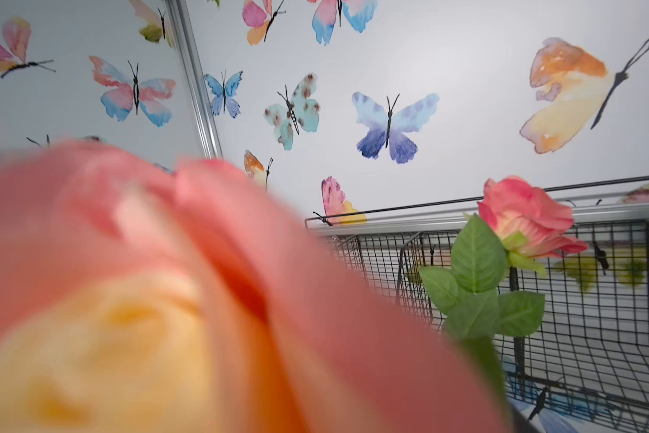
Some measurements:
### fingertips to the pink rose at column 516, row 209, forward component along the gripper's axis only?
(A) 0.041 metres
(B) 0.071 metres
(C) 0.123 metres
(C) 0.123 metres

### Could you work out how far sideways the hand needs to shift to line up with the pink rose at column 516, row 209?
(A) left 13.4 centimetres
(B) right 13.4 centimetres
(B) right 13.4 centimetres

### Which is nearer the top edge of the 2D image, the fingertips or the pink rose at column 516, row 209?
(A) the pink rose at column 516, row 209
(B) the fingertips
(A) the pink rose at column 516, row 209

